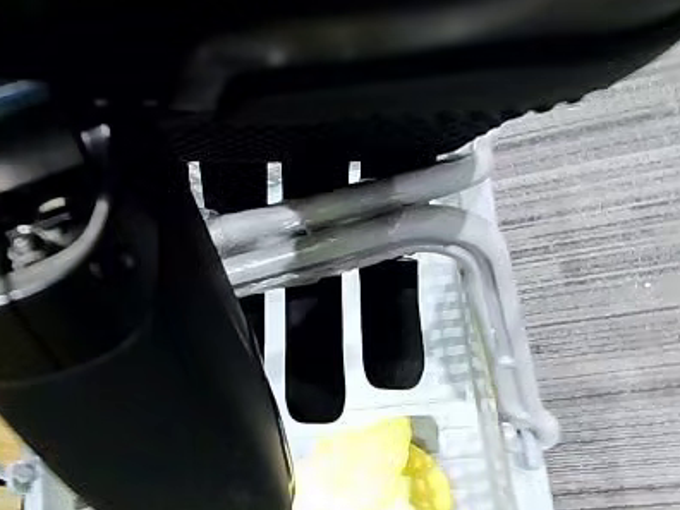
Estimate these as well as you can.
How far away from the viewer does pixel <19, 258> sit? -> Approximately 5.2 centimetres
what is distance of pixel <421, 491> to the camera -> Approximately 38.1 centimetres
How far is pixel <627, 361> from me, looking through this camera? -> Approximately 61.2 centimetres
